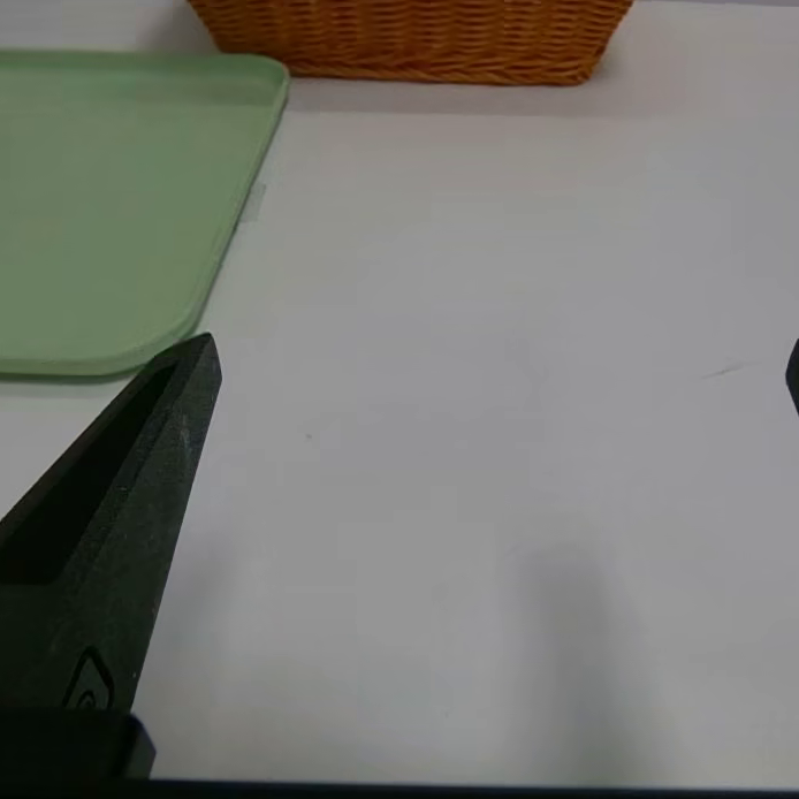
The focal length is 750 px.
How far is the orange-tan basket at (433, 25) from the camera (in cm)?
42.5
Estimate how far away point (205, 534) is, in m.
0.221
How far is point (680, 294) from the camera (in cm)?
30.6
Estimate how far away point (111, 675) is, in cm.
7.9
